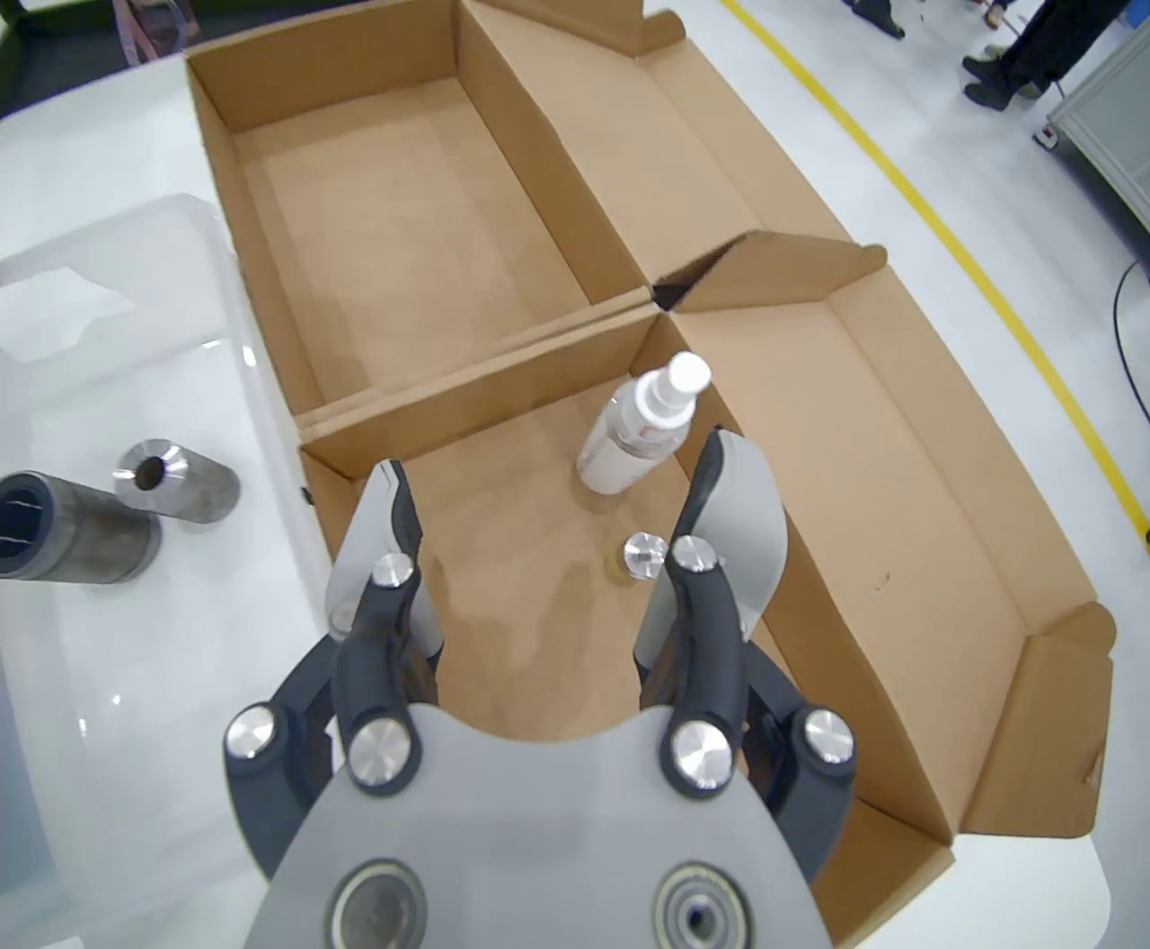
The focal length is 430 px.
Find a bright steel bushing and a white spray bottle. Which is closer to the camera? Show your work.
Bright steel bushing: at (173, 481), depth: about 21.3 cm
White spray bottle: at (642, 429), depth: about 18.3 cm
Depths: 18.3 < 21.3
Closer: white spray bottle
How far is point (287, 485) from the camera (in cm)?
17.5
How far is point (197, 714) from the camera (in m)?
0.229
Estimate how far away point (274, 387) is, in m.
0.198
